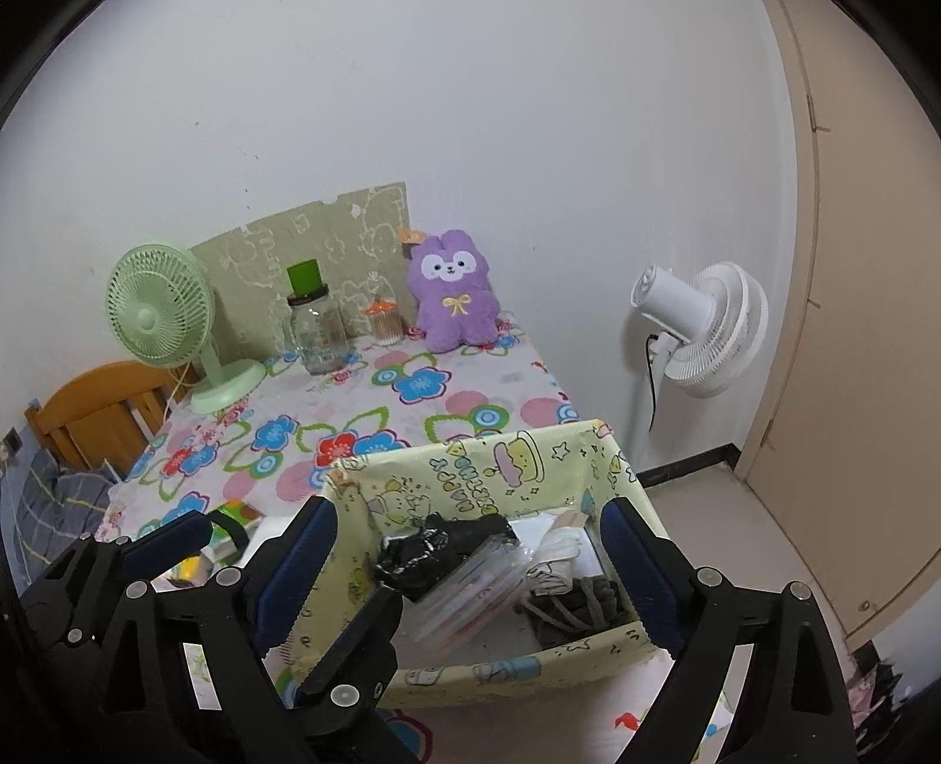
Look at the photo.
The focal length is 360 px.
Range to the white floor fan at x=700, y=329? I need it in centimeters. Approx. 57 cm.
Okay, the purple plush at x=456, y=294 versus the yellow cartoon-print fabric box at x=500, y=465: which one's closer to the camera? The yellow cartoon-print fabric box.
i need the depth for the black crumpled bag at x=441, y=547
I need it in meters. Approx. 0.23 m.
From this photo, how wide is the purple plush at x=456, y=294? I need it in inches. Approx. 5 in.
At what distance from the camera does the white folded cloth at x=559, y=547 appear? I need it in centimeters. Approx. 20 cm.
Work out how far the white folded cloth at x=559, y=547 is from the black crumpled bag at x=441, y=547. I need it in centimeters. Approx. 8 cm.
